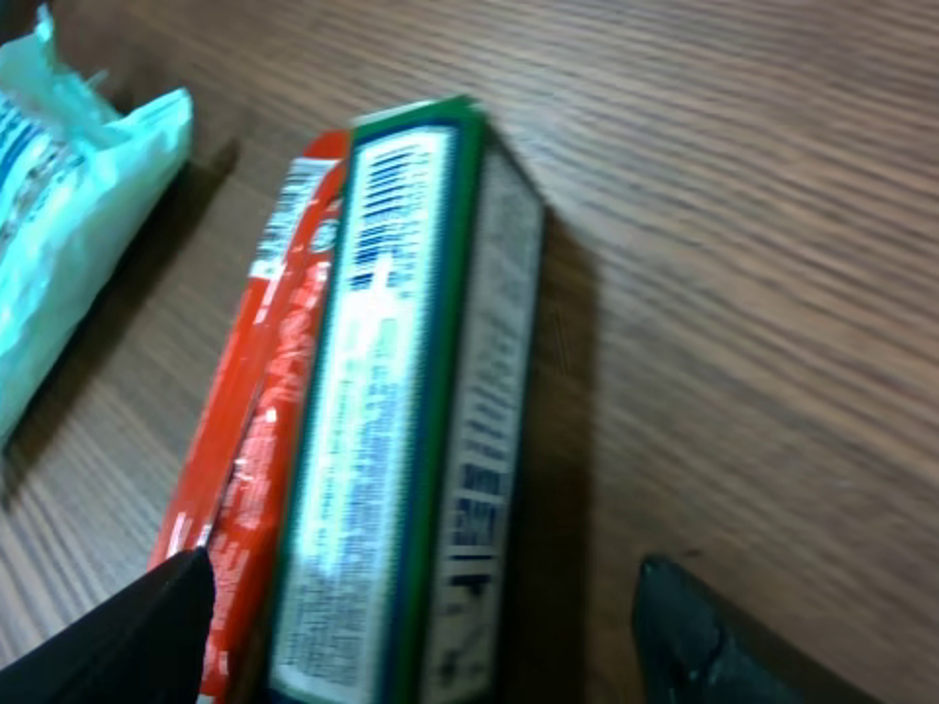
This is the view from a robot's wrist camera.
**Question:** Considering the location of the green box at x=409, y=448, what displacement along the camera's left/right, up/down and forward/back would the barcode at x=308, y=169 need to reach it?
**Answer:** right by 0.025 m, down by 0.055 m, back by 0.062 m

**Question:** Quick question: if the gripper goes left, does it move toward the teal wipes pack? True or false?
**Answer:** true

**Question:** The teal wipes pack remains still. In the picture, must the green box at x=409, y=448 travel down or up to get to it?
**Answer:** up

